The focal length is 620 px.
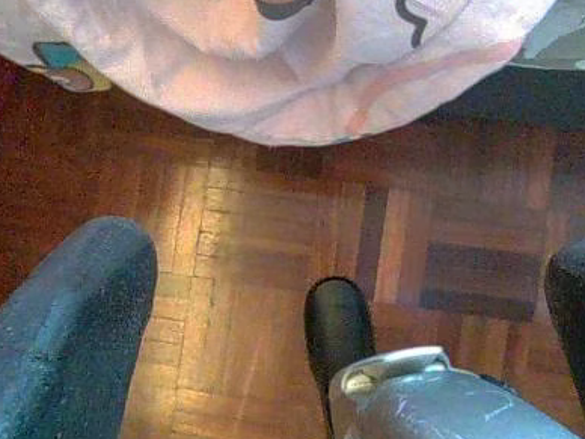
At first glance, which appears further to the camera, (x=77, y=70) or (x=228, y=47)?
(x=77, y=70)

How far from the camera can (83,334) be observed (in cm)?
7.0

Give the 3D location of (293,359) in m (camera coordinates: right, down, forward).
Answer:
(-0.001, 0.154, 0.661)

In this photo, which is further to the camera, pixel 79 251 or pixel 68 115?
pixel 68 115

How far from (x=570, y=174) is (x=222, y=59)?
463 millimetres

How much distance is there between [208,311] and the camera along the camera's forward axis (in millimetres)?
667

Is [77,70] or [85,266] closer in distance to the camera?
[85,266]

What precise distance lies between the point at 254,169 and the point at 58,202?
0.221m

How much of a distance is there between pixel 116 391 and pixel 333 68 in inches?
9.94

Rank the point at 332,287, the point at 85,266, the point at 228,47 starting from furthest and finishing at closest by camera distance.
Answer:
the point at 332,287, the point at 228,47, the point at 85,266

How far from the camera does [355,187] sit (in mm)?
662

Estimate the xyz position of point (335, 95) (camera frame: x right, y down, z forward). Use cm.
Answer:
(2.5, -7.5, 36.4)

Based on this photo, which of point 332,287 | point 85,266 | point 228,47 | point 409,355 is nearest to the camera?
point 85,266

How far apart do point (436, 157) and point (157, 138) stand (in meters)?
0.308

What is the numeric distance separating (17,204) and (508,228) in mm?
543

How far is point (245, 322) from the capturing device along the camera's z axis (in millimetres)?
665

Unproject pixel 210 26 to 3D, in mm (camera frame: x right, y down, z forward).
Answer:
(-44, -103, 323)

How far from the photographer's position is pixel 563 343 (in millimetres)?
97

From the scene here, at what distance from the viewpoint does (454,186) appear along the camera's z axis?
2.162 feet

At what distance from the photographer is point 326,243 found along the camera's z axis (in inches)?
26.04

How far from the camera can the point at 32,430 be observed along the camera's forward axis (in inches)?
2.31

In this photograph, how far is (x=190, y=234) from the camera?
0.667 m

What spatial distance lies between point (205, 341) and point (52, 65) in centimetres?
36.0
